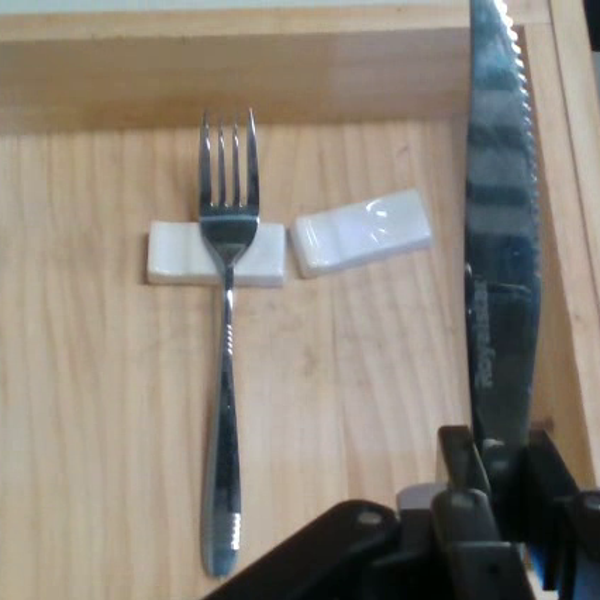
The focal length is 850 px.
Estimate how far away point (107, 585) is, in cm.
42.7
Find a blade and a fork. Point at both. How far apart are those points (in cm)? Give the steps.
Blade: pixel (500, 189), depth ≈ 16.8 cm
Fork: pixel (228, 224), depth ≈ 46.6 cm
Gap across the image ≈ 9.8 cm
Depth gap = 46.6 − 16.8 = 29.8 cm
Distance = √(gap across the image² + depth gap²) = √(9.8² + 29.8²) = 31.4 cm
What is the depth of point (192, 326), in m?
0.47
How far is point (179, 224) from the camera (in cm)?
47.1
